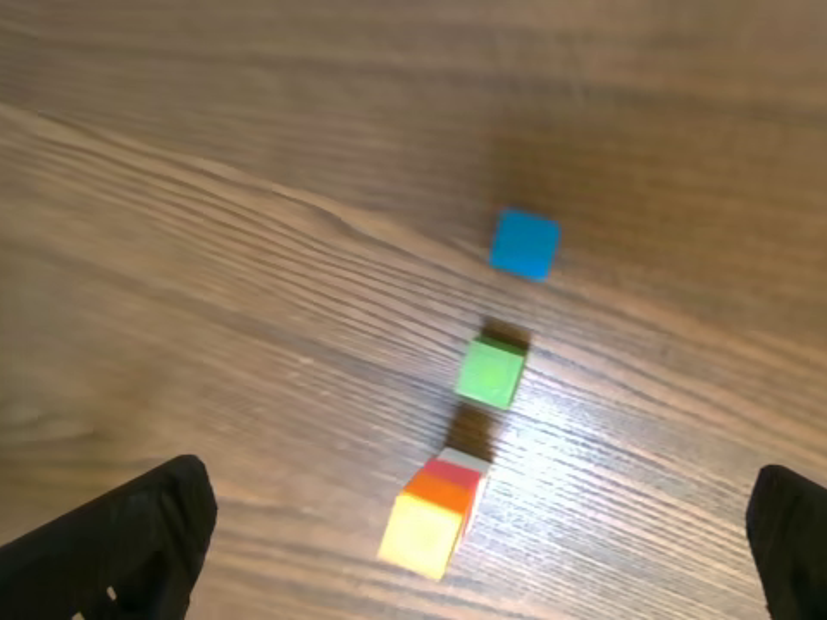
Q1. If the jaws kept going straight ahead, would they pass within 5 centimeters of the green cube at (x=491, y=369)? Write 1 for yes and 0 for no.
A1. 0

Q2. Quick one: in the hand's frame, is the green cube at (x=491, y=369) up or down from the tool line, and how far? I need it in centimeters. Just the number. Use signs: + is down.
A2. 6.8

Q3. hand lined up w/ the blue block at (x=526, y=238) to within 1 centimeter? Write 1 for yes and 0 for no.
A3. 0

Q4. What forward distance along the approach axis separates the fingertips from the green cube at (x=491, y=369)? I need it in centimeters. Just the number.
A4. 14.0

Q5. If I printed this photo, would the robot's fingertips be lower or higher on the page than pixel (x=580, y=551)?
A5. higher

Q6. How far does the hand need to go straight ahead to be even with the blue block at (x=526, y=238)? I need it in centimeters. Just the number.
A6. 16.7

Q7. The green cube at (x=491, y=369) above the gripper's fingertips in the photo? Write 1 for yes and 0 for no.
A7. 1

